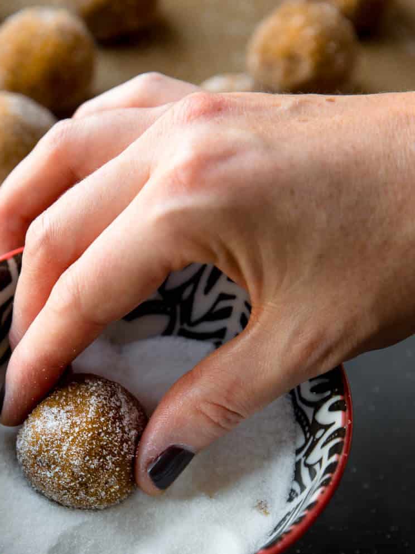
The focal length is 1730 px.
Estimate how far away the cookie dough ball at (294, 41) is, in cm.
54.7
